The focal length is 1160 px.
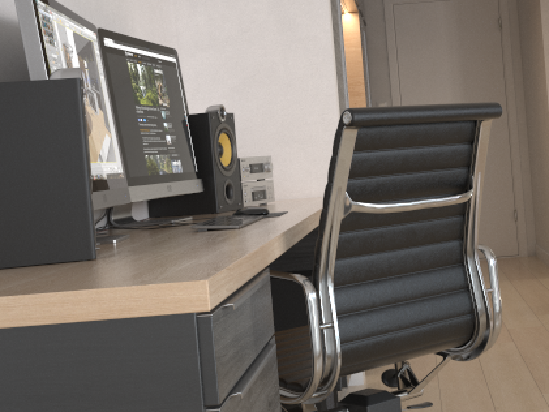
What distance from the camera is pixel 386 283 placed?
2.51m

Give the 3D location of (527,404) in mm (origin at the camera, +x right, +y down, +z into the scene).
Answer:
(863, 681, 3903)

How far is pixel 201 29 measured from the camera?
4.57 metres

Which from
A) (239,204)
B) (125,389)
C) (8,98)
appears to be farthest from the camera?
(239,204)

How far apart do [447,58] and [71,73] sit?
707 cm

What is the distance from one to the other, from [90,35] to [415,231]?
972 millimetres

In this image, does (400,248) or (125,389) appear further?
(400,248)

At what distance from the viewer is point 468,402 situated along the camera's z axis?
4.04 metres

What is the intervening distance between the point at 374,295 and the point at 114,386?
101 cm

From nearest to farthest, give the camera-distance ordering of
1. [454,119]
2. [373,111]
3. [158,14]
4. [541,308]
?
[373,111]
[454,119]
[158,14]
[541,308]

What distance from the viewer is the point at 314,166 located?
4.54 metres

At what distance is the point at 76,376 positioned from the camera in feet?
5.16

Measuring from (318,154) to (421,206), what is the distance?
211cm

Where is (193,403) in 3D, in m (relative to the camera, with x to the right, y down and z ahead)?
(-0.11, 0.26, 1.56)

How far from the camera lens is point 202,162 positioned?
12.4ft

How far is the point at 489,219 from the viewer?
8.99 m

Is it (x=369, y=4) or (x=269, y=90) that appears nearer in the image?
(x=269, y=90)

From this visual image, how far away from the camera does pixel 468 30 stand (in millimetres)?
8940

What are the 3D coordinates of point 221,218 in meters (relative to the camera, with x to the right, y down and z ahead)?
(-0.14, 0.03, 3.06)

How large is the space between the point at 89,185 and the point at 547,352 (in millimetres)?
3151

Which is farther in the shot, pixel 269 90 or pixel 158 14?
pixel 269 90

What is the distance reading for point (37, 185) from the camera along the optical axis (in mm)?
2098

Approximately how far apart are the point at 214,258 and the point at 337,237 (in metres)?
0.53
